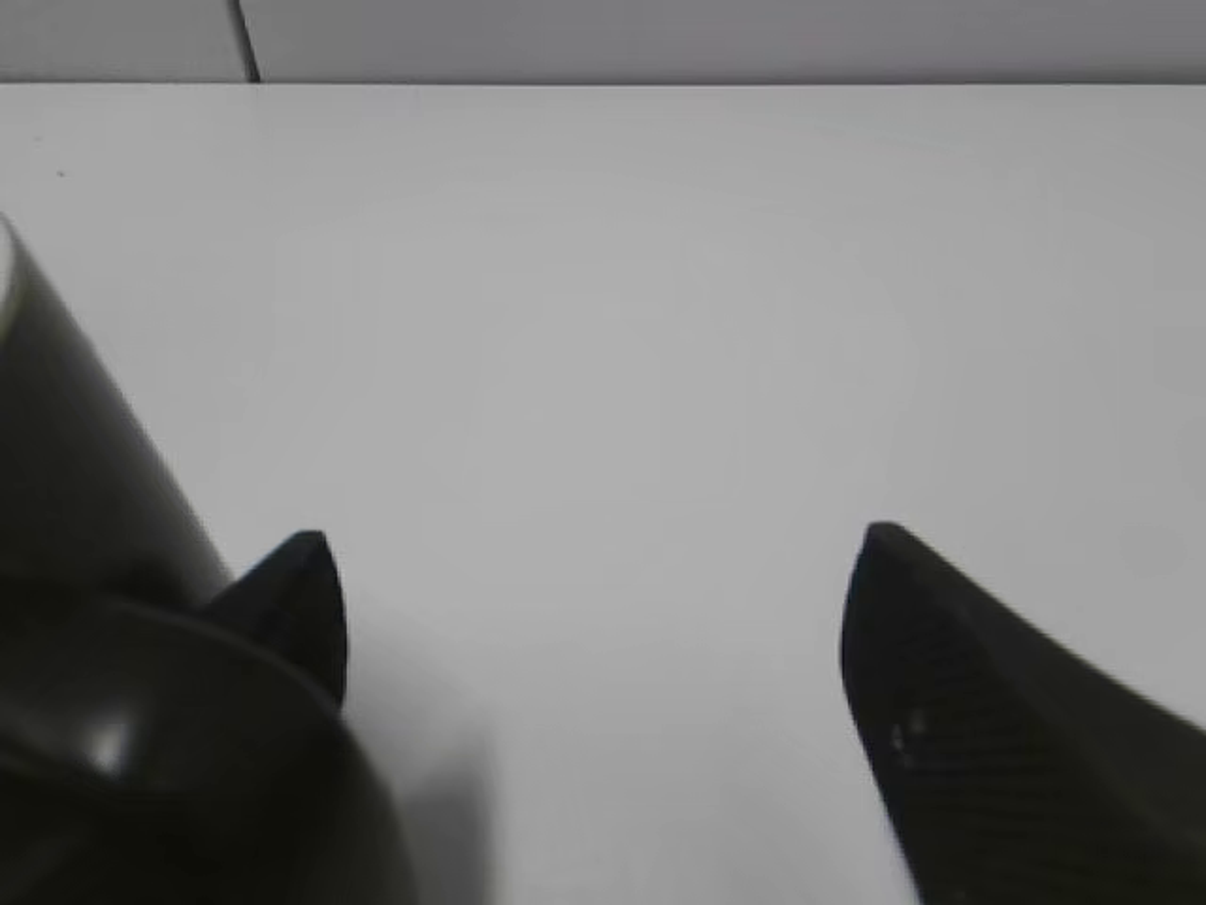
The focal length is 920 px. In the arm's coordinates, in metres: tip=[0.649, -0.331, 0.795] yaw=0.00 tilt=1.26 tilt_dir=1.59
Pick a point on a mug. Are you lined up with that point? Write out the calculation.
Mug: pixel (76, 511)
Where the gripper would land if lowered straight down: (609, 732)
Offset right in the picture ≈ -0.044 m
Offset up in the picture ≈ -0.017 m, ignoring height (the point only appears above the landing spot because of the viewpoint)
Picture right, in the arm's axes = (cos(yaw), sin(yaw)) = (cos(0.00), sin(0.00)) = (1.000, 0.000)
Picture up, in the arm's axes = (-sin(yaw), cos(yaw)) = (0.000, 1.000)
Move = offset right × picture right + offset up × picture up = -0.044 × (1.000, 0.000) + (-0.017) × (0.000, 1.000) = (-0.044, -0.017) m
Target = tip + move = (0.649, -0.331) + (-0.044, -0.017) = (0.605, -0.348) m
Distance to move = √((-0.044)² + (-0.017)²) = 0.047 m
Lined up (within 0.02 m)? 0.047 ≥ 0.02, so no
